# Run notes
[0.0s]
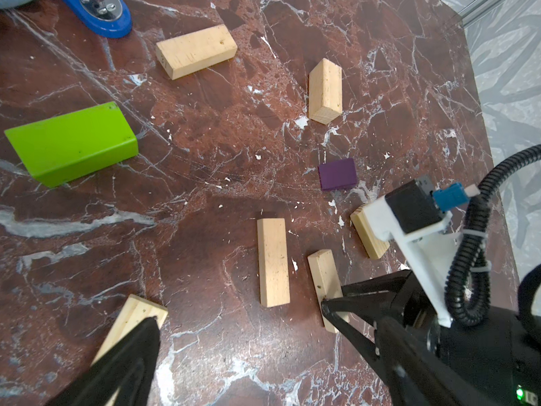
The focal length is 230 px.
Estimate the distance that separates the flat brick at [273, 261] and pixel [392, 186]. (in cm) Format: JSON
{"answer_cm": 23.5}

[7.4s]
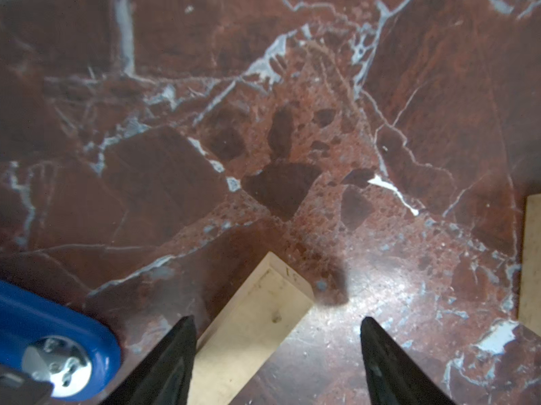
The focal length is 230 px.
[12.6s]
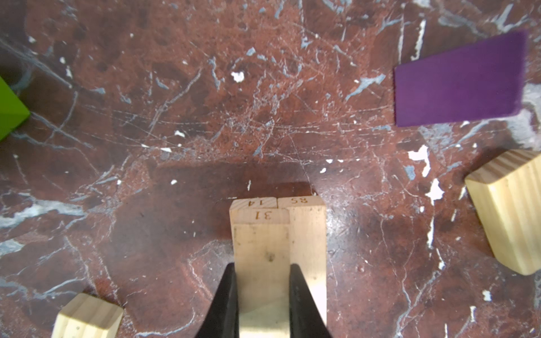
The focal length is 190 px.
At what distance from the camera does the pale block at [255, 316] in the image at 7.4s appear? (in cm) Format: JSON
{"answer_cm": 9.3}

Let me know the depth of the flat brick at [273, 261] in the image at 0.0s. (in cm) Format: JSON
{"answer_cm": 21.4}

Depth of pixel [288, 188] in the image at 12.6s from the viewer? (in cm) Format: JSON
{"answer_cm": 11.0}

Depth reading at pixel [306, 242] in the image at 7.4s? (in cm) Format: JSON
{"answer_cm": 10.2}

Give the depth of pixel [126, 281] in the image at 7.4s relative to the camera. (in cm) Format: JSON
{"answer_cm": 10.6}

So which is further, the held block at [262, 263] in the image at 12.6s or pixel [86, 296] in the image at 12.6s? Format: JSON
{"answer": "pixel [86, 296] in the image at 12.6s"}

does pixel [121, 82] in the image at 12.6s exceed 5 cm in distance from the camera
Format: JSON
{"answer": true}

